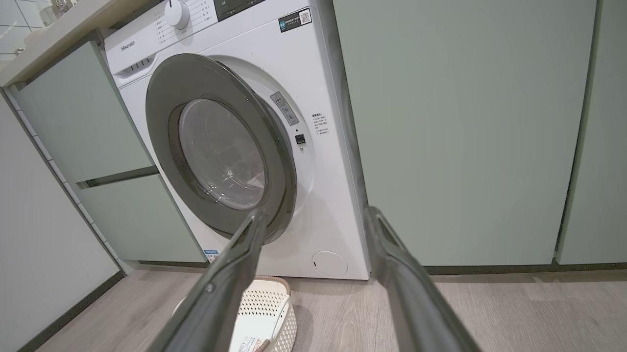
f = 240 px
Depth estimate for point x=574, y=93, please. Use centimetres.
40.5
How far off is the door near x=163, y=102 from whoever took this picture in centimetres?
61.6
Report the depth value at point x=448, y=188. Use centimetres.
53.8
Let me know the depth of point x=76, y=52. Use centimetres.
63.4
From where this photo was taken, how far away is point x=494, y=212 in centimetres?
53.5
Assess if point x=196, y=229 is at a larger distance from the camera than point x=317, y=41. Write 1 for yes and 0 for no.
1
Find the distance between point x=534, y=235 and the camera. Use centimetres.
53.3
